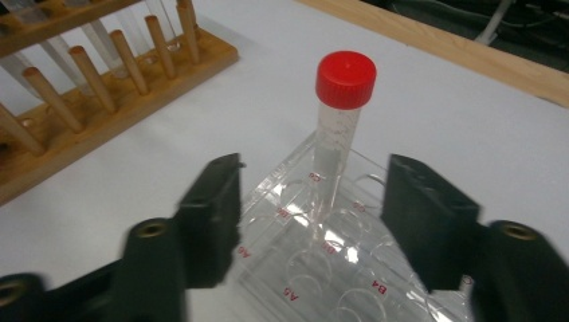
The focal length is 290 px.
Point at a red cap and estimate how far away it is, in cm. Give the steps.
Position in the image: (346, 69)
Edge pixels: (339, 107), (351, 51)
Span in the image = sqrt((351 - 339)^2 + (107 - 51)^2) = 57 px
Real span: about 2.1 cm
Distance = focal length * real span / span in the image = 290 * 2.1 / 57 = 10.7 cm
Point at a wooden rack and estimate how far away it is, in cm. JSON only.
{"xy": [50, 136], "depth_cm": 23.3}
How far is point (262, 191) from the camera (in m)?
0.136
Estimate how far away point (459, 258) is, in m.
0.070
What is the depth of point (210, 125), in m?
0.259
